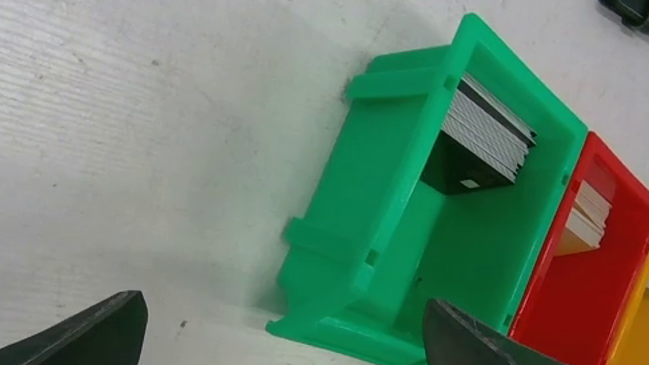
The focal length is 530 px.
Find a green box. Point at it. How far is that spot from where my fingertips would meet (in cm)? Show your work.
Where the fingertips would meet: at (282, 307), depth ≈ 14.9 cm
Green box: at (384, 244), depth ≈ 24.0 cm
Ahead = object depth − fingertip depth = 24.0 − 14.9 = 9.1 cm
Right of the fingertips ≈ 4.4 cm
Down from the fingertips ≈ -1.8 cm
Total distance = √(ahead² + right² + down²) = √(9.1² + 4.4² + (-1.8)²) = 10.3 cm
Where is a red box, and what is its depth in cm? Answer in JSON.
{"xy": [576, 295], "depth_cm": 39.1}
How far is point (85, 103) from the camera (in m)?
0.24
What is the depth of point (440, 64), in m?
0.24
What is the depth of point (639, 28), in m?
0.43
